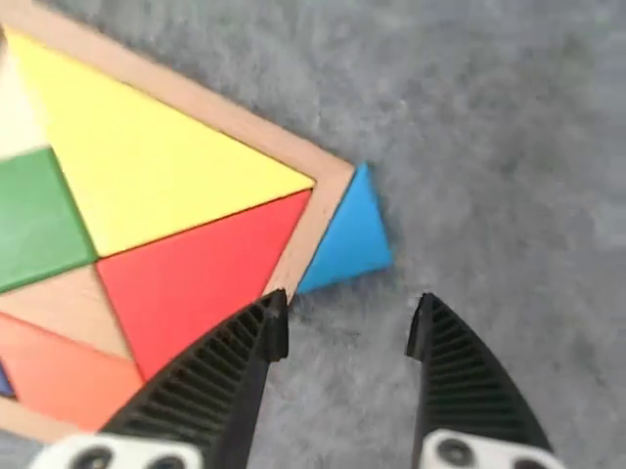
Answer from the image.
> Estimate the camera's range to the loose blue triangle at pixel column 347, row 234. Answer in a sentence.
The camera sees the loose blue triangle at pixel column 347, row 234 at a depth of 0.151 meters.
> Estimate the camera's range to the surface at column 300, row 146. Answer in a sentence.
The camera sees the surface at column 300, row 146 at a depth of 0.145 meters.
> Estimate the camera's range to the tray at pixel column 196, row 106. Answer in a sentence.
The camera sees the tray at pixel column 196, row 106 at a depth of 0.140 meters.
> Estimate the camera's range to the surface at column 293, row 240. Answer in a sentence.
The camera sees the surface at column 293, row 240 at a depth of 0.148 meters.
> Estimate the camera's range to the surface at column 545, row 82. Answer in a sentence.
The camera sees the surface at column 545, row 82 at a depth of 0.161 meters.
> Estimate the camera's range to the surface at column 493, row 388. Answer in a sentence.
The camera sees the surface at column 493, row 388 at a depth of 0.090 meters.
